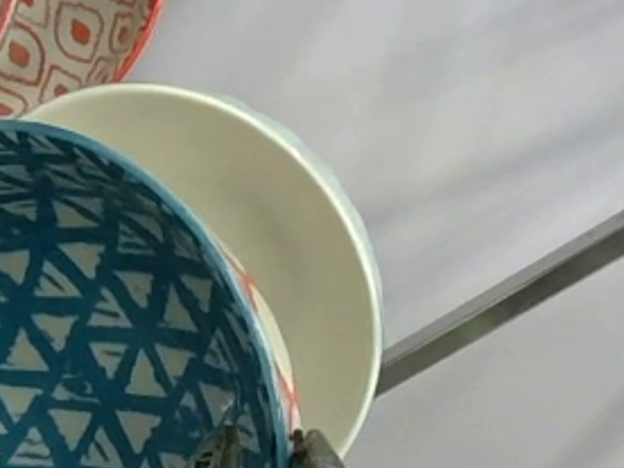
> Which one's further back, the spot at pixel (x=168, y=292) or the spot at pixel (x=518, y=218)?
spot at pixel (x=518, y=218)
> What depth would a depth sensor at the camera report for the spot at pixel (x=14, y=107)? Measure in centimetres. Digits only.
28
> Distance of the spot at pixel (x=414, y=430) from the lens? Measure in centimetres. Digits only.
40
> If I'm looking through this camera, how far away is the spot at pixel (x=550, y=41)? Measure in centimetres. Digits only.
35
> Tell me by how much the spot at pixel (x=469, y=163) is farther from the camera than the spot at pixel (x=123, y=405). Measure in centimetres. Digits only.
20
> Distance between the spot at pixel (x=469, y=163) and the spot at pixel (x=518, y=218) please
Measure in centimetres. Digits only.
3
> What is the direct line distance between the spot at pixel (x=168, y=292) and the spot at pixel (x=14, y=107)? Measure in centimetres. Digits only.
15
